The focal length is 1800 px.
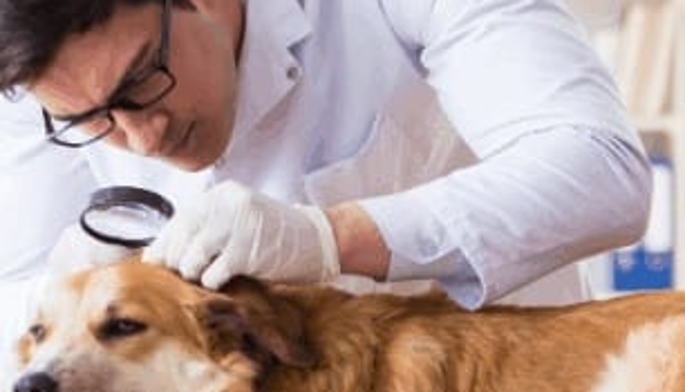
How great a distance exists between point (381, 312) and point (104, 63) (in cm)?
37

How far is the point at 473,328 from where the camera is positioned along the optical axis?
1469 millimetres

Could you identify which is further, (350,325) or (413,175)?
(413,175)

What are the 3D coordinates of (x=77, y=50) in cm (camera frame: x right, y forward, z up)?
(-23, 162, 13)

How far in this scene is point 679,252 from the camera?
4462mm

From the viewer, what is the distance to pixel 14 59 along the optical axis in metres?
1.59

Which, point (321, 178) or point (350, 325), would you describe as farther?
point (321, 178)

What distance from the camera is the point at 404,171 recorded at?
1.95m

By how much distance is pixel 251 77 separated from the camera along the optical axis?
5.95 ft

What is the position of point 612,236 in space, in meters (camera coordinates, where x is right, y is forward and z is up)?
(0.25, 1.66, -0.04)

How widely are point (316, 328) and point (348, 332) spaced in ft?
0.08

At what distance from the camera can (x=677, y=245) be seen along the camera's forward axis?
14.6 ft

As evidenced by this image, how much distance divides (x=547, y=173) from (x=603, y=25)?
10.5ft

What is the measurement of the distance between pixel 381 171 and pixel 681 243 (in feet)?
8.71

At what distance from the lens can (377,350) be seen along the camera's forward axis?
144 cm

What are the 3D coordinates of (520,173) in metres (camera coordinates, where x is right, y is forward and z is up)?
(0.16, 1.57, 0.02)

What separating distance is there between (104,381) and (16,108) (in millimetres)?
615

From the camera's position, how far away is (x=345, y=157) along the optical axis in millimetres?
1905

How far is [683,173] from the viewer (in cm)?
444

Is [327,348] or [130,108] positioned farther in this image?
[130,108]

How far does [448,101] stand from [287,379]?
1.50 feet
